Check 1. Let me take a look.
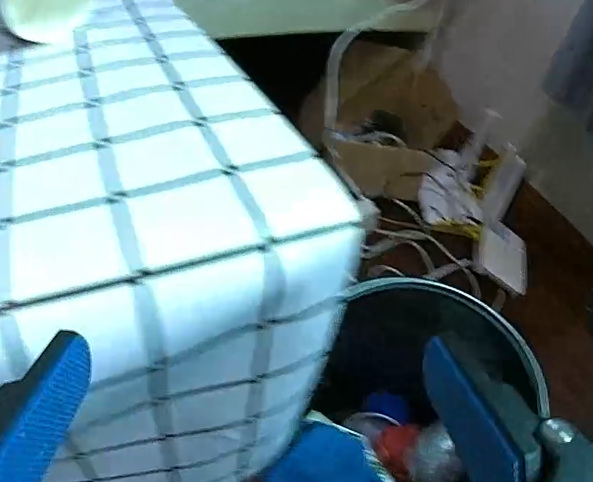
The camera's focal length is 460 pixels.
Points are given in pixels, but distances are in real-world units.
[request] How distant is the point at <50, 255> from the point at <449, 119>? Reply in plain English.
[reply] Straight line: 78.7cm.
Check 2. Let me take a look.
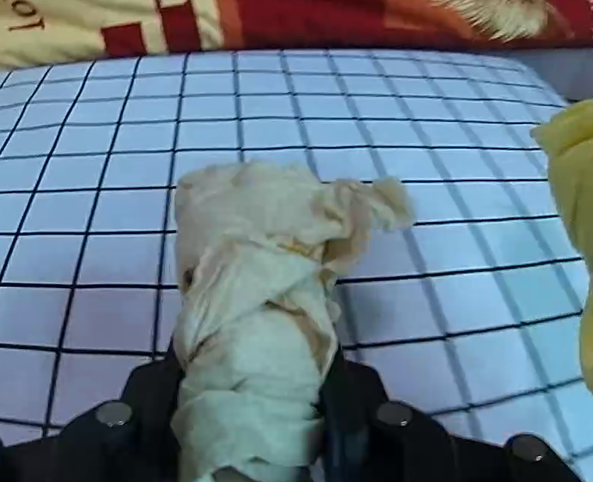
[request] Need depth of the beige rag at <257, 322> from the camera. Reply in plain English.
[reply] Estimated at 9.4cm.
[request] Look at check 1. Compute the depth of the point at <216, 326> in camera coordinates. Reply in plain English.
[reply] The point at <216, 326> sits about 15.8cm away.
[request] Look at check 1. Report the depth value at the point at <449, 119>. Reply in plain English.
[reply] It's about 79.2cm away.
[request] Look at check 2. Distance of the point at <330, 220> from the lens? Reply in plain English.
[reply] Roughly 11.9cm from the viewpoint.
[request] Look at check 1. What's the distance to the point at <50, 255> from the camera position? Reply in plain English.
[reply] Around 13.6cm.
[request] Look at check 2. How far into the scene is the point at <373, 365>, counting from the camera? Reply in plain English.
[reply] It's roughly 19.7cm from the lens.
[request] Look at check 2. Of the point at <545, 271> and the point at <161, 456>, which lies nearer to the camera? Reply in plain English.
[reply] Looks like the point at <161, 456>.
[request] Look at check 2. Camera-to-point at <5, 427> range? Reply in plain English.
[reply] I'd say 15.3cm.
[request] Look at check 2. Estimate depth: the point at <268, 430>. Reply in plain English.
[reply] Approximately 8.5cm.
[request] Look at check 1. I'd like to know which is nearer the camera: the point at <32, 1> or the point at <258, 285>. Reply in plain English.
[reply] The point at <258, 285> is closer to the camera.
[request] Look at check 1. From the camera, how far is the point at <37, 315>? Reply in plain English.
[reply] That's 12.4cm.
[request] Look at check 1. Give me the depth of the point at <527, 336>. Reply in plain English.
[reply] Roughly 69.6cm.
